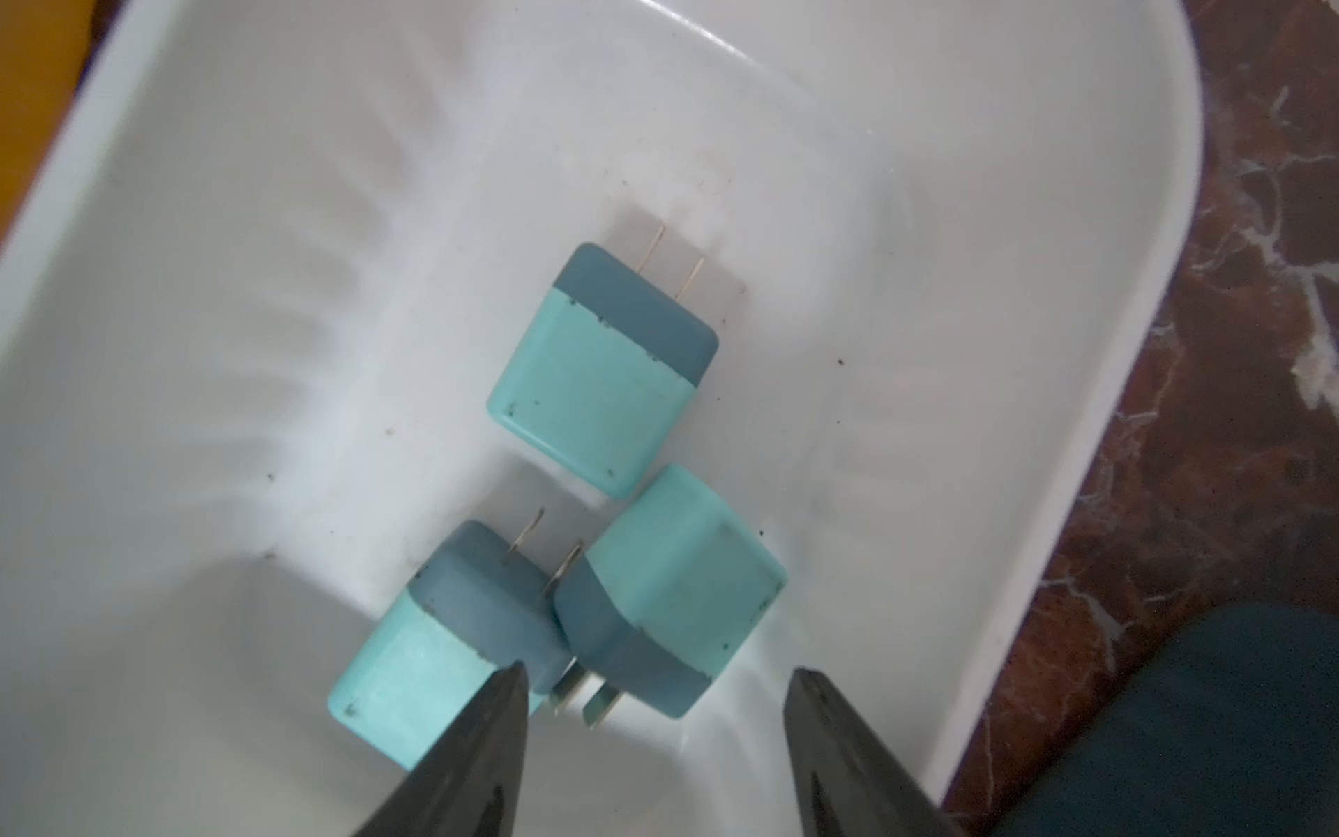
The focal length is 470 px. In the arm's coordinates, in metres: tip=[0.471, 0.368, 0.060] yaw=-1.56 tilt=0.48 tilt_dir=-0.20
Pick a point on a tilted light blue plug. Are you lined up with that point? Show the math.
Tilted light blue plug: at (678, 579)
Where the gripper would land: (648, 646)
Gap right in the image ≈ 0.007 m
Gap up in the image ≈ 0.015 m
Image right, in the arm's axes = (cos(yaw), sin(yaw)) = (cos(-1.56), sin(-1.56)) = (0.011, -1.000)
Image up, in the arm's axes = (-sin(yaw), cos(yaw)) = (1.000, 0.011)
Move = gap right × image right + gap up × image up = 0.007 × (0.011, -1.000) + 0.015 × (1.000, 0.011) = (0.015, -0.007) m
Goal = tip + move = (0.471, 0.368) + (0.015, -0.007) = (0.486, 0.361) m
Length of the move = √(0.015² + (-0.007)²) = 0.017 m
Lined up (within 0.02 m)? 0.017 < 0.02, so yes
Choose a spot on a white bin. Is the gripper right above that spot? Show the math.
White bin: at (1050, 240)
Where the gripper would land: (648, 646)
Gap right in the image ≈ 0.085 m
Gap up in the image ≈ 0.088 m
Image right, in the arm's axes = (cos(yaw), sin(yaw)) = (cos(-1.56), sin(-1.56)) = (0.011, -1.000)
Image up, in the arm's axes = (-sin(yaw), cos(yaw)) = (1.000, 0.011)
Move = gap right × image right + gap up × image up = 0.085 × (0.011, -1.000) + 0.088 × (1.000, 0.011) = (0.089, -0.084) m
Goal = tip + move = (0.471, 0.368) + (0.089, -0.084) = (0.560, 0.284) m
Length of the move = √(0.089² + (-0.084)²) = 0.122 m
Lined up (within 0.02 m)? 0.122 ≥ 0.02, so no
